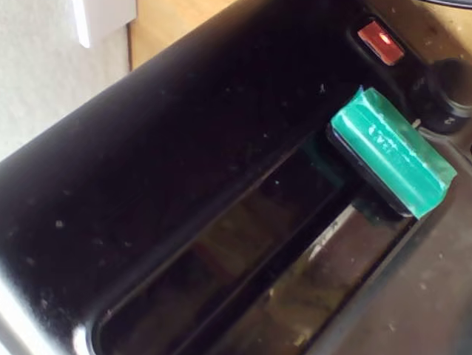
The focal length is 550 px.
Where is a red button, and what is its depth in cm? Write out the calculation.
Location: (381, 41)
Opposite edges: (365, 25), (398, 60)
Span in the image = √((398 − 365)² + (60 − 25)²) = 48 px
Real span ≈ 2.3 cm
Distance from the camera = focal length × real span / span in the image = 550 × 2.3 / 48 = 26.4 cm
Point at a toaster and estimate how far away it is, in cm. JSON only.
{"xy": [189, 129], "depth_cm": 21.6}
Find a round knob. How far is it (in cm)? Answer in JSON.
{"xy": [451, 92], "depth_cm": 24.3}
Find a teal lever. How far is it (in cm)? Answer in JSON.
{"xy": [392, 153], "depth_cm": 21.7}
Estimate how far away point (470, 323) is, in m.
0.231
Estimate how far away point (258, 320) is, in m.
0.198
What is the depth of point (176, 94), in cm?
22.2
